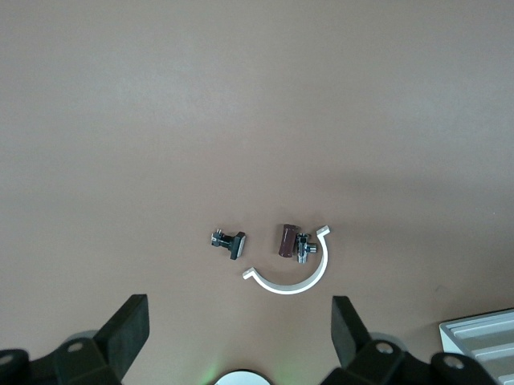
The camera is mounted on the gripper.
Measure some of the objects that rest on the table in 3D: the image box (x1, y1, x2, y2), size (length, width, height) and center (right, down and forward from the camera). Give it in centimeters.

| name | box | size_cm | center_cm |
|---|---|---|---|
| dark brown cylinder | [279, 224, 300, 257] | [6.1, 2.8, 2.7] | [6.2, 9.3, 61.9] |
| black metal fitting | [211, 229, 246, 260] | [6.6, 5.0, 2.7] | [-6.0, 10.3, 62.8] |
| black metal fitting | [296, 233, 317, 264] | [6.1, 3.7, 1.8] | [10.0, 11.1, 62.6] |
| white curved plastic strip | [243, 225, 330, 294] | [19.6, 9.7, 2.5] | [7.9, 15.3, 63.2] |

